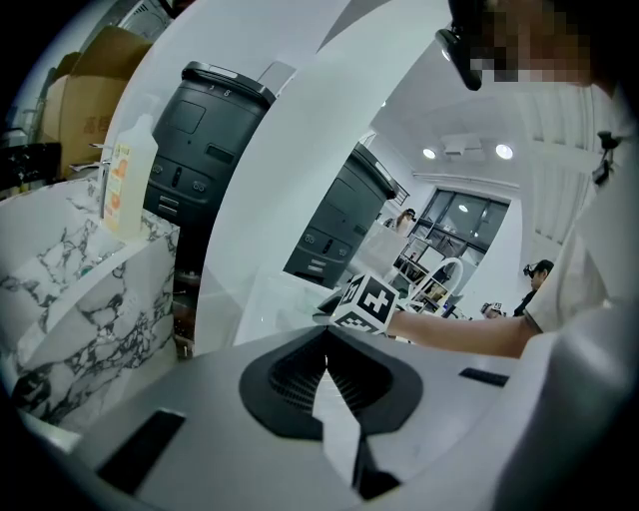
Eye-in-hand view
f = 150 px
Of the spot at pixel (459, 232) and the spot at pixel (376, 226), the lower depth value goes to the spot at pixel (376, 226).
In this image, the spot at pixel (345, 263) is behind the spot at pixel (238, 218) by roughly 0.60 meters.
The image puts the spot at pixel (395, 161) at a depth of 5.29 meters.
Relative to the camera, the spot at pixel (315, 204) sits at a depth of 0.36 meters.
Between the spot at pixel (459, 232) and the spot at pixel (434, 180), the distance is 2.55 meters.
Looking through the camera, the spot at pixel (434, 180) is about 5.12 meters away.
